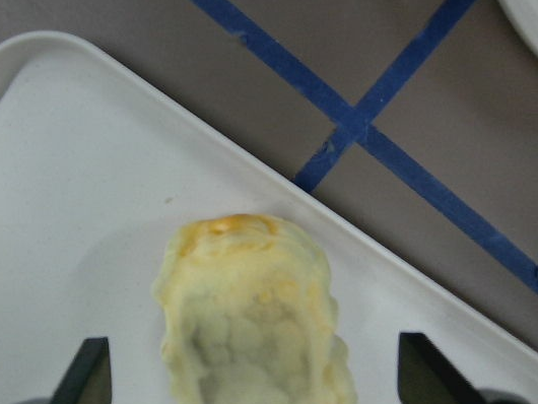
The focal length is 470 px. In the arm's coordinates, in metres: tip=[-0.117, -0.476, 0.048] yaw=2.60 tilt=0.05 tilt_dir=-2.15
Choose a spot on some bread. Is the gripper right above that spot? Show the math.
Bread: at (253, 349)
Going straight down, the gripper lands at: (249, 337)
Offset right in the image ≈ 0.002 m
Offset up in the image ≈ -0.005 m
Image right, in the arm's axes = (cos(yaw), sin(yaw)) = (cos(2.60), sin(2.60)) = (-0.857, 0.516)
Image up, in the arm's axes = (-sin(yaw), cos(yaw)) = (-0.516, -0.857)
Move = offset right * image right + offset up * image up = 0.002 * (-0.857, 0.516) + (-0.005) * (-0.516, -0.857) = (0.001, 0.005) m
New position = tip + move = (-0.117, -0.476) + (0.001, 0.005) = (-0.116, -0.471) m
Distance to move = sqrt(0.001^2 + 0.005^2) = 0.005 m
Lined up (within 0.02 m)? 0.005 < 0.02, so yes
